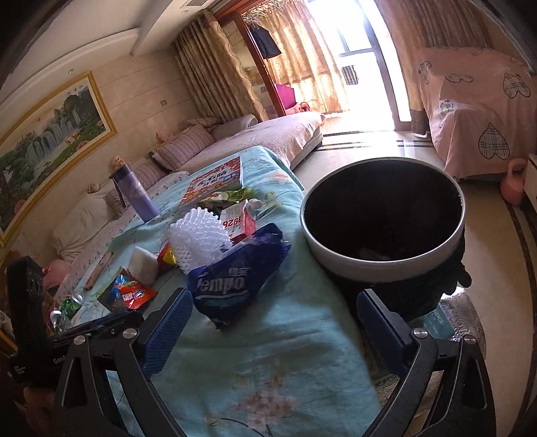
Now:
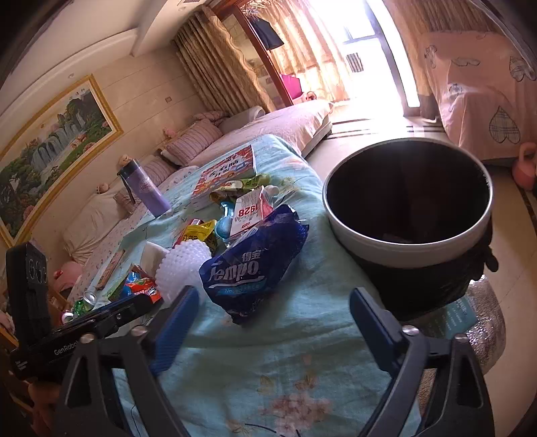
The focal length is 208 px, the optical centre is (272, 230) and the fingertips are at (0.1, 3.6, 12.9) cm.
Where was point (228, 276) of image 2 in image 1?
[214, 287]
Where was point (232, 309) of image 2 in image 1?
[216, 317]
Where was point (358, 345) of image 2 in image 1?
[321, 350]
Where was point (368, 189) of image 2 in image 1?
[346, 206]
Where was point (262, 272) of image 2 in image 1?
[247, 287]
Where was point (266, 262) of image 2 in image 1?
[251, 278]
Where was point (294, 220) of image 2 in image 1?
[280, 241]
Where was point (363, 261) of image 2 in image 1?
[334, 275]
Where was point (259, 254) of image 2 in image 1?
[246, 272]
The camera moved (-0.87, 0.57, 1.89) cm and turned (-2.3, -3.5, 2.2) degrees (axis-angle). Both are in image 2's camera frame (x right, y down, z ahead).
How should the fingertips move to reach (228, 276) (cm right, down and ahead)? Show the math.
Same point in image 1: (214, 287)
Lens distortion: small
Corrected for the turn = (214, 287) rotated by (2.3, 3.5, -2.2) degrees = (230, 279)
Parallax in y = 279 − 276 = 3 px, too small to triangulate
Depth ≈ 16.3 cm
Right of the camera ≈ -3.6 cm
Down from the camera ≈ 3.7 cm
Offset = (right, down, depth) − fingertips = (-3.6, 3.7, 16.3) − (0.1, 3.6, 12.9) = (-3.7, 0.1, 3.4) cm
If I closed now, would that point be between the fingertips? no
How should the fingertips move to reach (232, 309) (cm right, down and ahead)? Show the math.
Same point in image 1: (216, 317)
Lens distortion: small
Corrected for the turn = (216, 317) rotated by (2.3, 3.5, -2.2) degrees = (233, 308)
Parallax in x = 233 − 232 = 1 px, too small to triangulate
Depth ≈ 16.2 cm
Right of the camera ≈ -3.4 cm
Down from the camera ≈ 6.5 cm
Offset = (right, down, depth) − fingertips = (-3.4, 6.5, 16.2) − (0.1, 3.6, 12.9) = (-3.5, 2.9, 3.3) cm
If I closed now, would that point be between the fingertips? no
